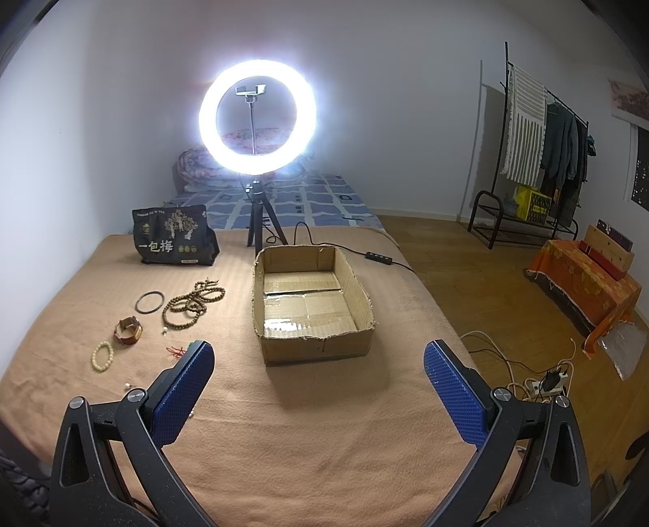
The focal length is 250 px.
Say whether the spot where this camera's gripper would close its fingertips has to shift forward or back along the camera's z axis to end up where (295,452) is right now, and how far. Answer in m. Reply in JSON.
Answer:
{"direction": "forward", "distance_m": 0.107}

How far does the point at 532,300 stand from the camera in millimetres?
1024

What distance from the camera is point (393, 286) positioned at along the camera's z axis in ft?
1.76

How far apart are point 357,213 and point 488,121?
1.78 meters

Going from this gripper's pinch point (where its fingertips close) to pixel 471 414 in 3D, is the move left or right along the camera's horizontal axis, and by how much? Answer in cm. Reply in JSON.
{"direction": "right", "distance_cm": 5.0}

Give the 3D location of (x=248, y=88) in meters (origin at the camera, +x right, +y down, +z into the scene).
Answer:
(-0.150, -0.384, 0.414)

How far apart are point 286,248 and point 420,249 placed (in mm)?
1175

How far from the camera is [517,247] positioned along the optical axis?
1.63 metres

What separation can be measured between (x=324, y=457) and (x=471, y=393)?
0.813 ft

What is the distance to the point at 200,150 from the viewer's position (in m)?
1.11

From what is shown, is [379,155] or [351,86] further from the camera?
[379,155]

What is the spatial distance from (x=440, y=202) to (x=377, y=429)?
2080 mm

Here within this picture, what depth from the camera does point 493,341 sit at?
0.79 metres

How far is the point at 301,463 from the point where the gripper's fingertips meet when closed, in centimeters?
21.1

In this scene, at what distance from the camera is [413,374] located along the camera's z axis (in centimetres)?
33.9

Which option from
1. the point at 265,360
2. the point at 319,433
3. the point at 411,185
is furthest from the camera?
the point at 411,185

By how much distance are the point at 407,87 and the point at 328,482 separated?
81.83 inches

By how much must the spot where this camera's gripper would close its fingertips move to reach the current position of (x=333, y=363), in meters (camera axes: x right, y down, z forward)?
(0.021, 0.104, 0.226)

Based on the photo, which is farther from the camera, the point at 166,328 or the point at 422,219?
the point at 422,219

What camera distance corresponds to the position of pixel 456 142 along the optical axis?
1.64m

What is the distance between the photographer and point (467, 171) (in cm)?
177.4

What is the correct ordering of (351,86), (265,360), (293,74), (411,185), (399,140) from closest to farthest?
1. (265,360)
2. (293,74)
3. (351,86)
4. (399,140)
5. (411,185)

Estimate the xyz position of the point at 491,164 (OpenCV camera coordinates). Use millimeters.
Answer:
(1560, -956, 1725)

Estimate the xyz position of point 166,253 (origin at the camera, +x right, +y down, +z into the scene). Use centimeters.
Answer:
(-38.9, -4.0, 55.4)

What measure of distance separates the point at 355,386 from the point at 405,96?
191.5cm

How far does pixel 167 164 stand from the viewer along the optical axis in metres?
1.06

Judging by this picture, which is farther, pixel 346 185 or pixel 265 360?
pixel 346 185
